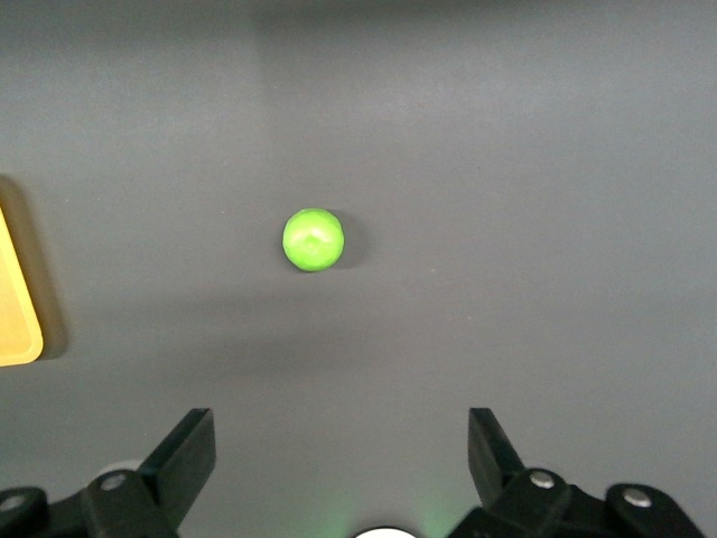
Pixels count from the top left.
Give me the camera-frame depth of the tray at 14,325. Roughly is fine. 60 centimeters.
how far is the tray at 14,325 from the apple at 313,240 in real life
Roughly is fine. 45 centimeters.
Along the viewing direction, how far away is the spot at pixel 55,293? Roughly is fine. 60 centimeters.
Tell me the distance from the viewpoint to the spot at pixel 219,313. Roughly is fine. 61 centimeters.
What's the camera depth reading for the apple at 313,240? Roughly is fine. 51 centimeters.
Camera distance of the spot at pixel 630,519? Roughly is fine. 9 centimeters.
